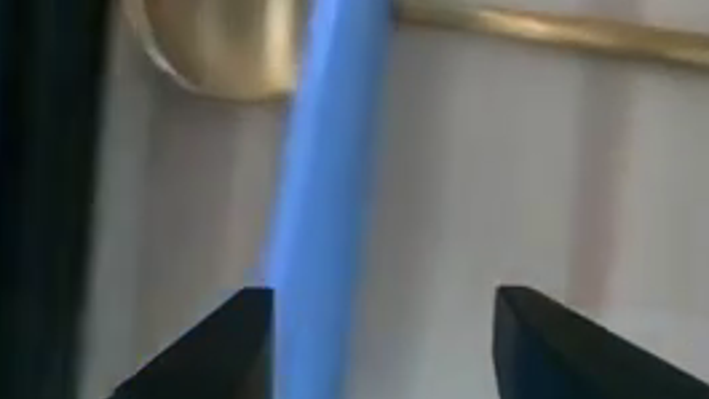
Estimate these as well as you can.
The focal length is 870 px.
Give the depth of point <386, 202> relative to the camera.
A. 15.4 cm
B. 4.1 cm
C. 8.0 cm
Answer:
A. 15.4 cm
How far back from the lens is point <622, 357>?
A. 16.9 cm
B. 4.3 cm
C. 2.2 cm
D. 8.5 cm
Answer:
D. 8.5 cm
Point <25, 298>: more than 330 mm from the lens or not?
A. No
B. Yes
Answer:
A. No
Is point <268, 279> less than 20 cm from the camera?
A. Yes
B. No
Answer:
A. Yes
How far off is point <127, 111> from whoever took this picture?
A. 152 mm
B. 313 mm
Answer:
A. 152 mm
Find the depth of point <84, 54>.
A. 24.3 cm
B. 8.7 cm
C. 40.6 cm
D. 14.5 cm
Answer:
D. 14.5 cm
